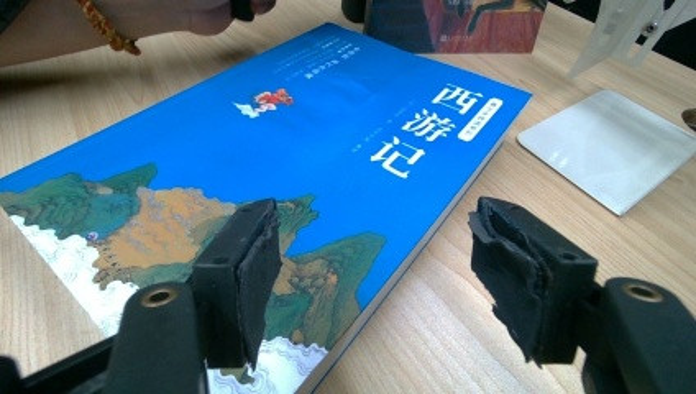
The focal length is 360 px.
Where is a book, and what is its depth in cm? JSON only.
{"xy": [425, 27], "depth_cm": 31.6}
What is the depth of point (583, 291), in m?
0.068
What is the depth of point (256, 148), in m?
0.189
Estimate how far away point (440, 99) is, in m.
0.222
